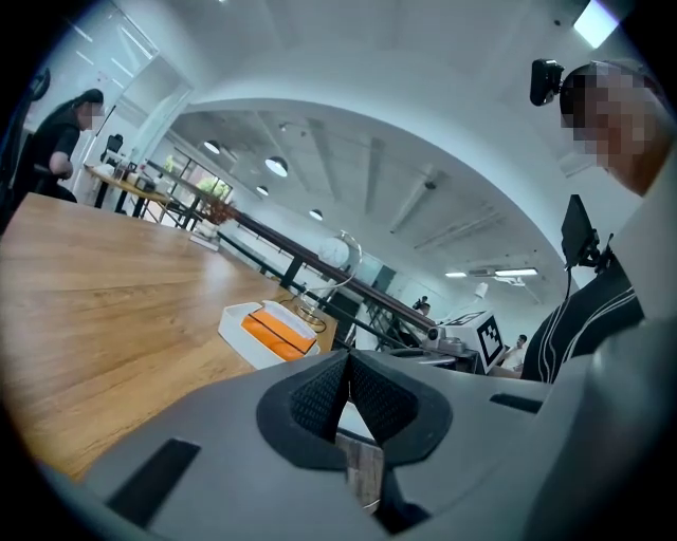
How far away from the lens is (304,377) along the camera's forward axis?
0.070 metres

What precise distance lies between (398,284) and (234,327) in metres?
6.669

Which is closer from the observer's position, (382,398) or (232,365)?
(382,398)

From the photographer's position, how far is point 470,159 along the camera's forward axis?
919 millimetres

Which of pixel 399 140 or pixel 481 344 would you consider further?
pixel 399 140

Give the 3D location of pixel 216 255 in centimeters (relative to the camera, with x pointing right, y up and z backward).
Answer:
(-63.7, 8.0, -68.4)

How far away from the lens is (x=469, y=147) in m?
0.924

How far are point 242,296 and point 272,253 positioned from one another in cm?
655.2

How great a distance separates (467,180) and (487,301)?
5754mm

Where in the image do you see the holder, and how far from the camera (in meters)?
(238, 325), 0.285 meters

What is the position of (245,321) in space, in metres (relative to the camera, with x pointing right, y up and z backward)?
(-0.208, -0.109, -0.305)

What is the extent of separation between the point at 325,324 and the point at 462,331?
58.2cm

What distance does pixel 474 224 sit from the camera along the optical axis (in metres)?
3.047

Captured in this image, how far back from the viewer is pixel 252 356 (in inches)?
10.97

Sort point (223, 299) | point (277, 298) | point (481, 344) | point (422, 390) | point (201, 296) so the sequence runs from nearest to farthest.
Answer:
1. point (422, 390)
2. point (481, 344)
3. point (201, 296)
4. point (223, 299)
5. point (277, 298)

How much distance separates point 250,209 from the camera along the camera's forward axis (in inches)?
247.29

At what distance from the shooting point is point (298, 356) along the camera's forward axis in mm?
288

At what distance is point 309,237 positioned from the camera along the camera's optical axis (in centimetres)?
638.1
